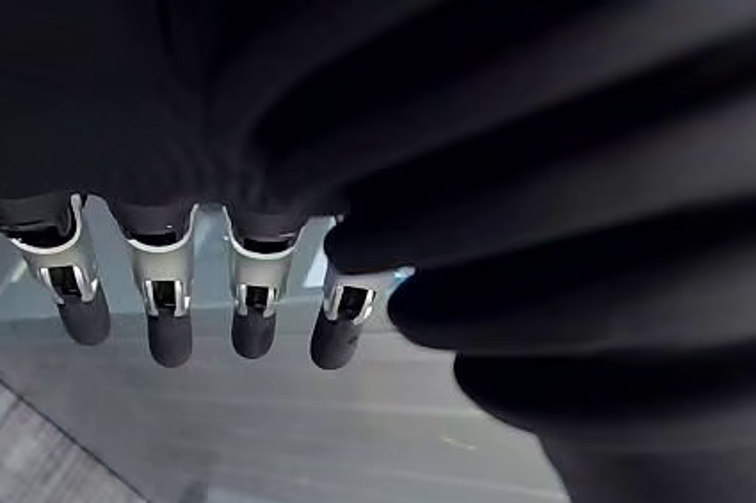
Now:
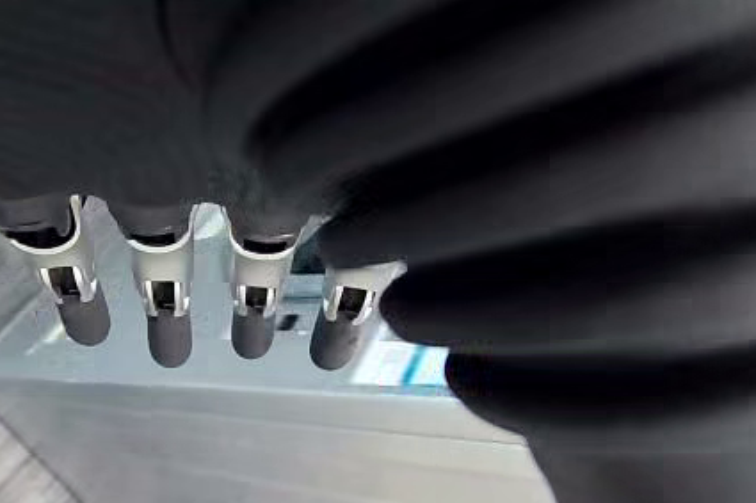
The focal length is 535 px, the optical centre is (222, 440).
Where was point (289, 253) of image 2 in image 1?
on the gripper
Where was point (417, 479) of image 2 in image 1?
[382, 379]
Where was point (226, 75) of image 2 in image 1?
on the gripper
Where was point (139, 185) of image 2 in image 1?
on the gripper
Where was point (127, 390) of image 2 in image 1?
hidden
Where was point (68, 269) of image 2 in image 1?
on the gripper
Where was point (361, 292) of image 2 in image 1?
on the gripper
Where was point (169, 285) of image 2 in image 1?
on the gripper
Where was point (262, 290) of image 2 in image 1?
on the gripper
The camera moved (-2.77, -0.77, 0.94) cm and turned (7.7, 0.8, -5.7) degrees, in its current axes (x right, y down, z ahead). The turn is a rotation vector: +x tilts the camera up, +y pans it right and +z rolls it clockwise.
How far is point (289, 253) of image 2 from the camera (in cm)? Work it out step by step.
Same point in image 1: it moves with the camera, so can't triangulate
Estimated depth ≈ 13.6 cm
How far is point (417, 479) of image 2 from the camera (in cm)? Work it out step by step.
Same point in image 1: (382, 379)
Lens distortion: small
Without the rotation = (382, 379) rotated by (-7.7, -0.8, 5.7) degrees = (375, 467)
Shift in x = 375 - 417 = -42 px
Pixels from centre = 375 - 222 = 153 px
Depth = (focal length * move right - pixels from centre * move ahead) / shift = (535 * (-2.77) - 153 * 0.94) / (-42) = (-1481.95 - 143.82) / (-42) = -1625.77 / (-42) = 38.7 cm
